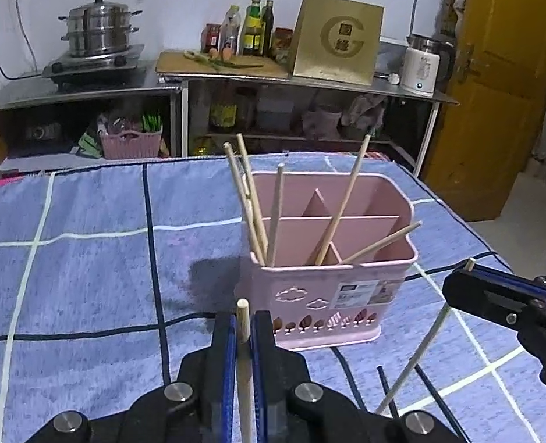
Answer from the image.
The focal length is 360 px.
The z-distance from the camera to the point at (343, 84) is 1196 millimetres.
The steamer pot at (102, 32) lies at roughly 1007 millimetres from the camera.
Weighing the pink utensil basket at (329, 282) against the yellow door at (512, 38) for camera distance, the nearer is the pink utensil basket.
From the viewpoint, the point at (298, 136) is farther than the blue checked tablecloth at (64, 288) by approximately 1239 millimetres.
